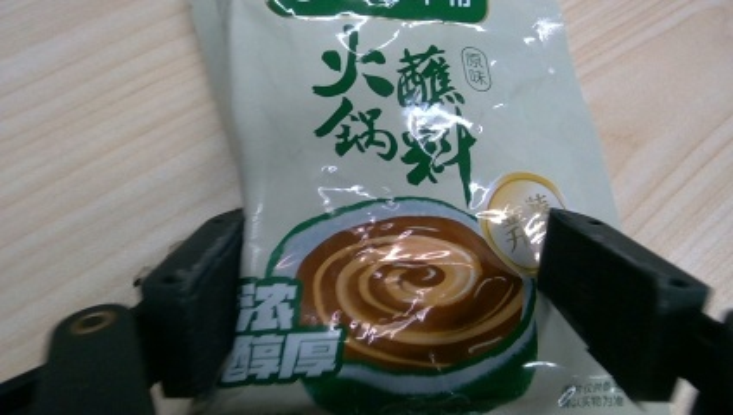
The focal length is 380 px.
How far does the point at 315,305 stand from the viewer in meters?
0.074

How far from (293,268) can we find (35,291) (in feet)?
0.257

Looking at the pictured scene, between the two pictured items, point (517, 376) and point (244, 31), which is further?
point (244, 31)

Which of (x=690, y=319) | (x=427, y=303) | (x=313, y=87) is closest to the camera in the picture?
(x=690, y=319)

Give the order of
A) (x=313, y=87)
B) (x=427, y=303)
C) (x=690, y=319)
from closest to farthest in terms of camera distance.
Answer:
(x=690, y=319), (x=427, y=303), (x=313, y=87)

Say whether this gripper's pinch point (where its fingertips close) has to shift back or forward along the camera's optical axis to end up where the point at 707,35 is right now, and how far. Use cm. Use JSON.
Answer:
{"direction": "forward", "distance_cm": 2.1}

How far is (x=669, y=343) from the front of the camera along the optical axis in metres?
0.061

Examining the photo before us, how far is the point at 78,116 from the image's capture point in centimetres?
11.7

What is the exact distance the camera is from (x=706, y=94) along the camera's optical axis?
128mm

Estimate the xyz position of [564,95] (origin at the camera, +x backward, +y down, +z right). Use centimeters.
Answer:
(-12.4, -3.7, 6.6)

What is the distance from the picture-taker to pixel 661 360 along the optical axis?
6.2 centimetres

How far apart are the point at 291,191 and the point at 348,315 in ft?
0.112

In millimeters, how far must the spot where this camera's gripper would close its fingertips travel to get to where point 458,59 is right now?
61

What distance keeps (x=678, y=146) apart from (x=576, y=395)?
0.091m

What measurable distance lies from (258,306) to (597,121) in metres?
0.119

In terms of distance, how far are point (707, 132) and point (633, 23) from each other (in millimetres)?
47

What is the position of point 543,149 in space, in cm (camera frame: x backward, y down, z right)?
(-11.5, -1.8, 5.4)

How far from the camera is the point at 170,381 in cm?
6.4

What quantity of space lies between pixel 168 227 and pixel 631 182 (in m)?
0.140

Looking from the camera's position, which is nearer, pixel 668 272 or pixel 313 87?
pixel 668 272

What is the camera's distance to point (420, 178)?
0.103 metres

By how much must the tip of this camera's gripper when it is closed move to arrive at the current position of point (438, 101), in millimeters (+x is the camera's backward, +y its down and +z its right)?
(-2, -40, 13)

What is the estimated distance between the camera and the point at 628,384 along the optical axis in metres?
0.067

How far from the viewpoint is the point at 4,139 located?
0.114m

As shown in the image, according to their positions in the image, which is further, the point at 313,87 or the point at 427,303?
the point at 313,87

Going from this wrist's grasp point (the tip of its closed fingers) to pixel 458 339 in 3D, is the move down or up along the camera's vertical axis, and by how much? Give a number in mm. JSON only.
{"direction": "down", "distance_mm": 23}

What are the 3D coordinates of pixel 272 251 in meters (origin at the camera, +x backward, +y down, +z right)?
(-0.079, 0.009, -0.020)
